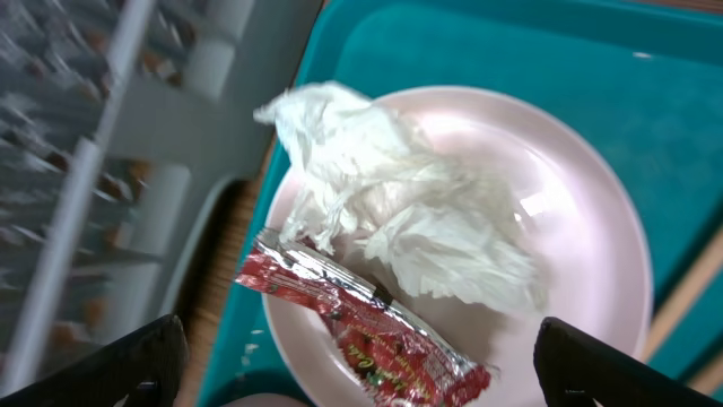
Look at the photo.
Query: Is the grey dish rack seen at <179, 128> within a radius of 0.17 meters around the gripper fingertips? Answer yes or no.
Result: Yes
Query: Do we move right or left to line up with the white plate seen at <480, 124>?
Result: For the white plate seen at <480, 124>, it's right.
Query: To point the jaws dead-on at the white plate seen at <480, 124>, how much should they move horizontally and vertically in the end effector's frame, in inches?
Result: It's 2.4 inches to the right and 1.2 inches up in the gripper's frame.
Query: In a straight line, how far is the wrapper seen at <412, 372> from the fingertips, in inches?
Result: About 4.3 inches straight-line.
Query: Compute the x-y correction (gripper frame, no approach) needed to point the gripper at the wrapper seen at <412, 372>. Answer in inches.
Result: In the gripper's frame, pointing the fingers straight at the wrapper seen at <412, 372> calls for a shift of 1.1 inches to the right and 3.4 inches down.
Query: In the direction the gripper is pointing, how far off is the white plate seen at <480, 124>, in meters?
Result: Estimated 0.109 meters.
